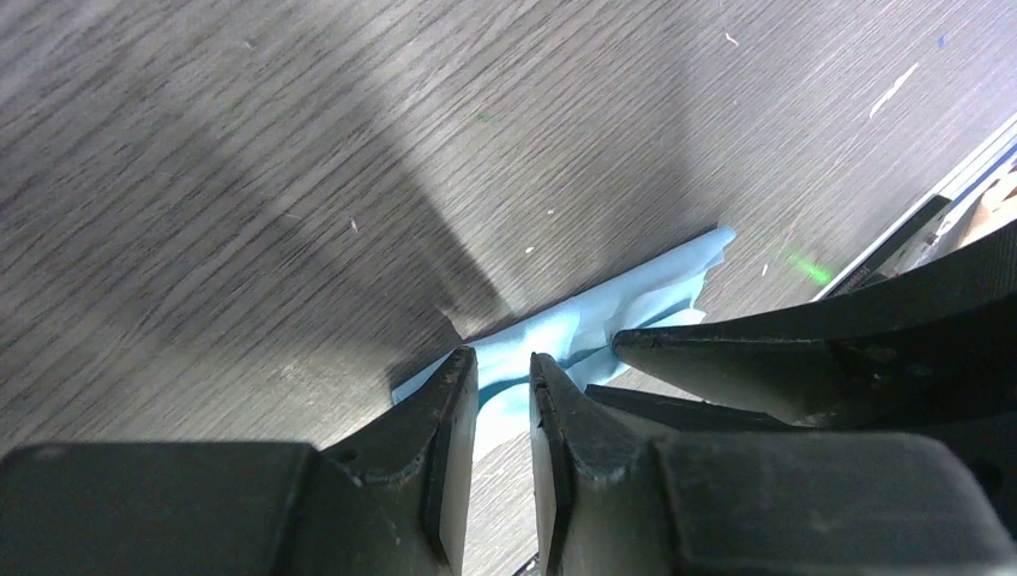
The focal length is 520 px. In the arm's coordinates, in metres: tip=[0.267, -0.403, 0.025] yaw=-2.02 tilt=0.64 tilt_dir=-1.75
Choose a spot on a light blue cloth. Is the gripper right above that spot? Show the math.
Light blue cloth: pixel (644, 299)
Spot straight below the gripper: (491, 344)
Error right in the image ≈ 0.064 m
Error up in the image ≈ -0.013 m (as if seen from straight overhead; perspective puts the point's pixel above the landing spot)
Image right, in the arm's axes = (cos(yaw), sin(yaw)) = (cos(-2.02), sin(-2.02)) = (-0.434, -0.901)
Image up, in the arm's axes = (-sin(yaw), cos(yaw)) = (0.901, -0.434)
Move = error right * image right + error up * image up = 0.064 * (-0.434, -0.901) + (-0.013) * (0.901, -0.434) = (-0.039, -0.052) m
Goal = tip + move = (0.267, -0.403) + (-0.039, -0.052) = (0.228, -0.455) m
Length of the move = sqrt((-0.039)^2 + (-0.052)^2) = 0.065 m
Lined up (within 0.02 m)? 0.065 >= 0.02, so no
